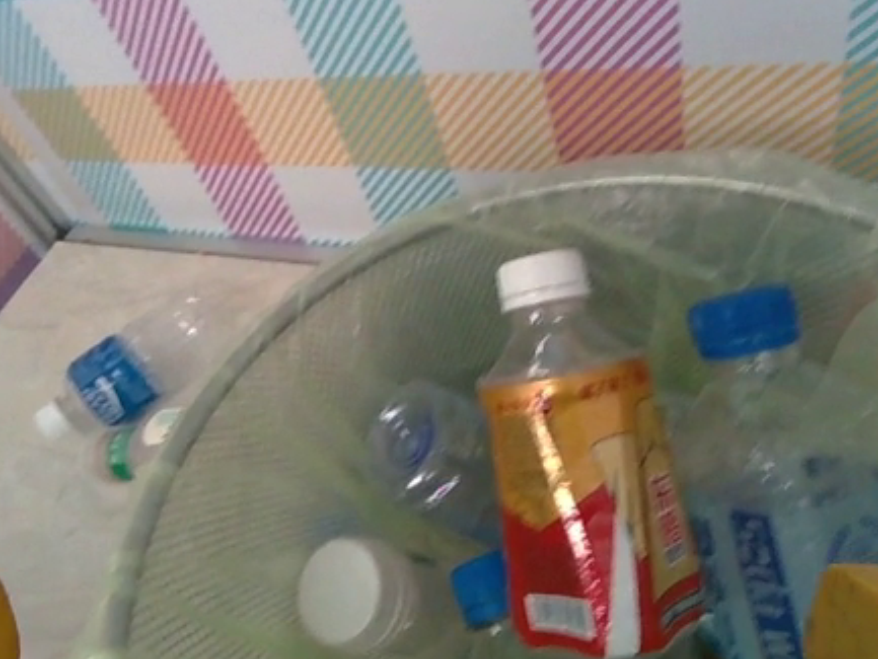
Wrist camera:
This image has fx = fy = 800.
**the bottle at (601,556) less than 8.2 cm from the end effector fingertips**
No.

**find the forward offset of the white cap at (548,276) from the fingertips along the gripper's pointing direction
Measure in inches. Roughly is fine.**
7

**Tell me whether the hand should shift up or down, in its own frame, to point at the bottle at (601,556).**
down

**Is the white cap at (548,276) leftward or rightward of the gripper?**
right

